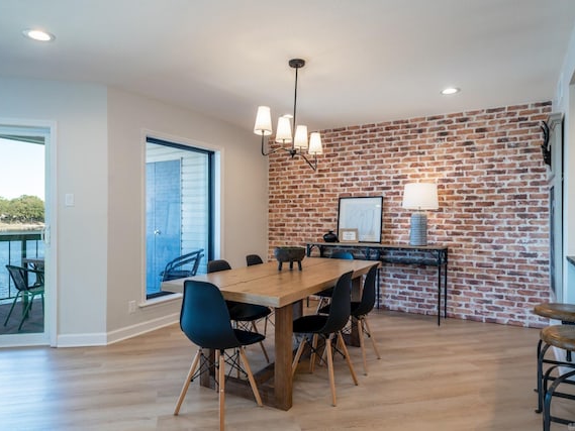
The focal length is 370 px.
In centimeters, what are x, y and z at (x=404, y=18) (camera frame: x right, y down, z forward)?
(75, -126, 238)

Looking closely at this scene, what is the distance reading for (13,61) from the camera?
3.05 meters

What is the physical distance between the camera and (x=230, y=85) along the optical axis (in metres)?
3.60

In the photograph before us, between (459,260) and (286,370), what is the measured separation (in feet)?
9.94

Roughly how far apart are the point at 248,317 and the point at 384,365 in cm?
121

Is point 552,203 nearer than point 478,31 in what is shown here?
No

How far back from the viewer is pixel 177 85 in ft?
11.8

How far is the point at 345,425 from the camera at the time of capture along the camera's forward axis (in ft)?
7.27

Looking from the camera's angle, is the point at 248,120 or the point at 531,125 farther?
the point at 248,120

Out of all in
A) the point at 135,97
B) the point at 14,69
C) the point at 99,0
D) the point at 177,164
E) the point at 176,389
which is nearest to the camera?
the point at 99,0

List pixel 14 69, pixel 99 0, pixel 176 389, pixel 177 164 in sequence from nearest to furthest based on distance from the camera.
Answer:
1. pixel 99 0
2. pixel 176 389
3. pixel 14 69
4. pixel 177 164

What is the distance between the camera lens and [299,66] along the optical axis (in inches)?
122

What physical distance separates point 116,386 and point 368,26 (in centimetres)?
307

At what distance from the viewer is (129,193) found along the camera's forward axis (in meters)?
3.88

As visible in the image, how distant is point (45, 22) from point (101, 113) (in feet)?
4.00

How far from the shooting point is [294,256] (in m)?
3.26

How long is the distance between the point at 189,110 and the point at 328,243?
2440mm

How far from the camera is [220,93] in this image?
3.83 metres

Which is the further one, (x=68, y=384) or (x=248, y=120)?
(x=248, y=120)

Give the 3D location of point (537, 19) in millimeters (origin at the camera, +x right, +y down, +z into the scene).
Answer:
(1604, -1261, 2408)

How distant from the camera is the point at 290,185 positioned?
19.0 feet

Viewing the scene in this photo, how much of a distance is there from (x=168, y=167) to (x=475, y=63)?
11.1 ft

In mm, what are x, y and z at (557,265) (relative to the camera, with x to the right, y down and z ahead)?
(2362, 442, 3280)
